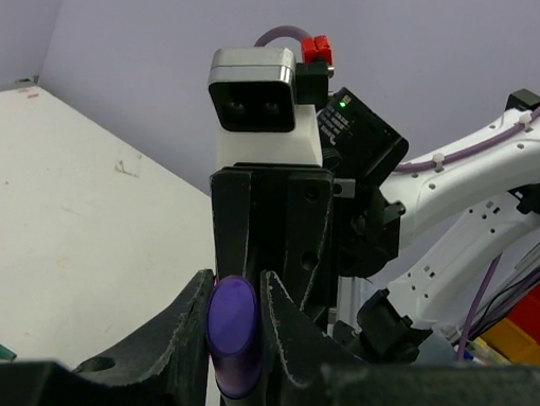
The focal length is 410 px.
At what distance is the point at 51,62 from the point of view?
856 millimetres

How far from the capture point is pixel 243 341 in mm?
112

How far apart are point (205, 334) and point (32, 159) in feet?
2.061

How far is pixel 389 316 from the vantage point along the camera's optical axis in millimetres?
525

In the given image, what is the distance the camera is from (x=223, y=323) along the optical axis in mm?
115

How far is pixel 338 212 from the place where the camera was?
0.233m

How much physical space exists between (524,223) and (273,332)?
426 mm

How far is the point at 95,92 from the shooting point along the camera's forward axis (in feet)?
2.810

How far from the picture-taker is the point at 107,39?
0.811 m

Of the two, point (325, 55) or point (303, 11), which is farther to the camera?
point (303, 11)

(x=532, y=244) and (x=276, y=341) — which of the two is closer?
(x=276, y=341)

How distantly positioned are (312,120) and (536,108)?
0.965 feet

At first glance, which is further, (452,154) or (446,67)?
(446,67)

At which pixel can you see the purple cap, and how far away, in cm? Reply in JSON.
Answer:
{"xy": [234, 332], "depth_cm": 11.4}

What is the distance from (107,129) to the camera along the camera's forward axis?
88.0cm

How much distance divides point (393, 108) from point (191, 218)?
406mm

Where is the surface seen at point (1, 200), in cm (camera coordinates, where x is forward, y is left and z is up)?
(52.8, 34.9, 0.3)

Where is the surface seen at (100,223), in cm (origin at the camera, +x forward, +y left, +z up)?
(59.4, 24.6, -2.9)
